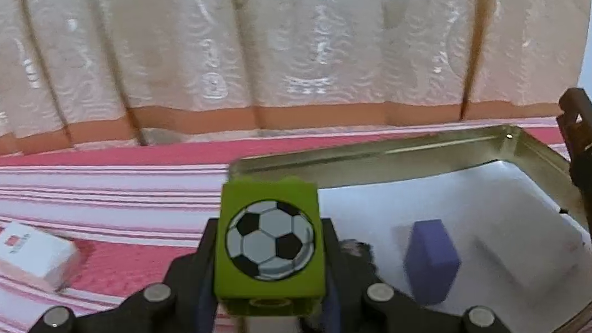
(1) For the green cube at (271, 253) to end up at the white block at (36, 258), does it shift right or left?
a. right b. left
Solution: b
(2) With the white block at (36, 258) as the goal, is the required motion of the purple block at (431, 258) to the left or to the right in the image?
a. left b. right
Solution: a
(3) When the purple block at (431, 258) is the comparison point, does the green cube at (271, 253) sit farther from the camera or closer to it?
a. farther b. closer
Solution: b
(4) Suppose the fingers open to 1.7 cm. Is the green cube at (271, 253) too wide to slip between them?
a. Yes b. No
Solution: a
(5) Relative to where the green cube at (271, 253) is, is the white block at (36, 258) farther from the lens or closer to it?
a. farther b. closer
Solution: a
